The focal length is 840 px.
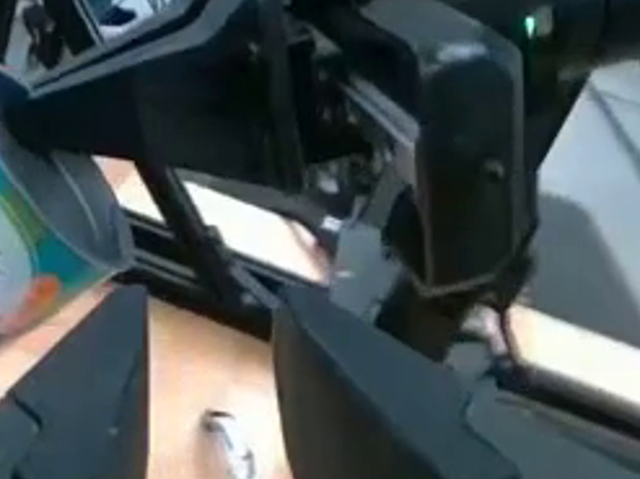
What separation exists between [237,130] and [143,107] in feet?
0.09

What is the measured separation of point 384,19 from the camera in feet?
0.57

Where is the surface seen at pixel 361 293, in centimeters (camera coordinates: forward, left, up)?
(67.3, -2.8, -4.1)

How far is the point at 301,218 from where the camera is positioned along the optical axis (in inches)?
31.31

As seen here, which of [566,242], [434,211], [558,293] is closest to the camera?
[434,211]

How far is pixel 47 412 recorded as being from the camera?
0.07 m

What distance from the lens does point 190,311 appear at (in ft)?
2.04

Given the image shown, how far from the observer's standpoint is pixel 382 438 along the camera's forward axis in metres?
0.08

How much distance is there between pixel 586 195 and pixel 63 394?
3719mm

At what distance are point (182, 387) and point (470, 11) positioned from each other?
1.249 feet

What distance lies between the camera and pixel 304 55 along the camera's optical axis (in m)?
0.21

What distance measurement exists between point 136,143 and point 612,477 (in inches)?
6.92

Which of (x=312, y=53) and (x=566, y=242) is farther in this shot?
(x=566, y=242)

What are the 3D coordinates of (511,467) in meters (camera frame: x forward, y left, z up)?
(0.067, -0.014, -0.017)

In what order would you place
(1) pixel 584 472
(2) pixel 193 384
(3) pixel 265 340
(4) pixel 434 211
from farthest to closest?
(3) pixel 265 340 > (2) pixel 193 384 > (4) pixel 434 211 > (1) pixel 584 472

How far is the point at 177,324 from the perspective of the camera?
1.982ft

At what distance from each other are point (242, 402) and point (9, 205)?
1.317 feet

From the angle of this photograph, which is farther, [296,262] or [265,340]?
[296,262]

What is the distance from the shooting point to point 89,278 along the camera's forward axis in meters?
0.19

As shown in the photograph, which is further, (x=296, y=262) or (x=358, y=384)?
(x=296, y=262)

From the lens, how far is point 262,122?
223 millimetres

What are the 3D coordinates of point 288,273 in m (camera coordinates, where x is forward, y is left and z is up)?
(0.680, 0.027, -0.026)
